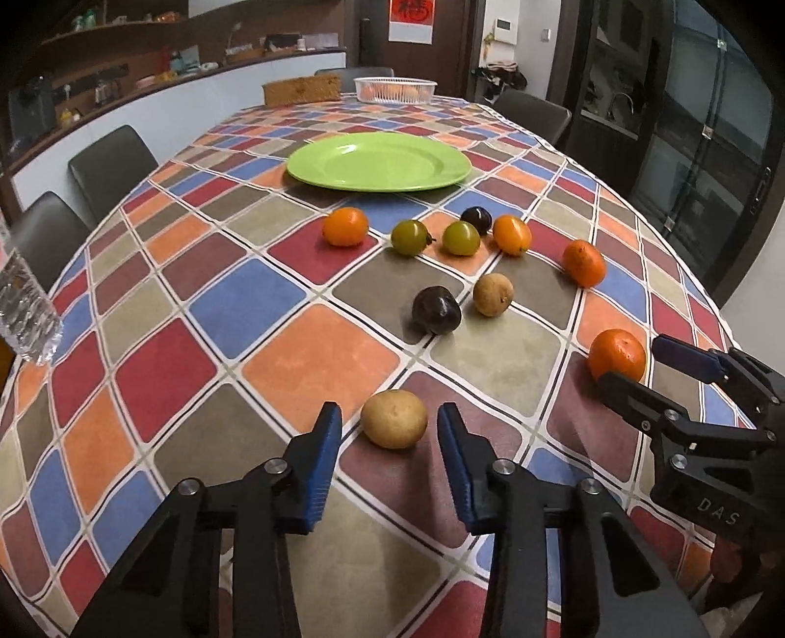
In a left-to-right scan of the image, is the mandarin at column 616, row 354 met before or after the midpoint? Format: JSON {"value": "after"}
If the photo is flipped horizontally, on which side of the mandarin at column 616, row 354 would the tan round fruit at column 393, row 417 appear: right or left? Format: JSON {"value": "right"}
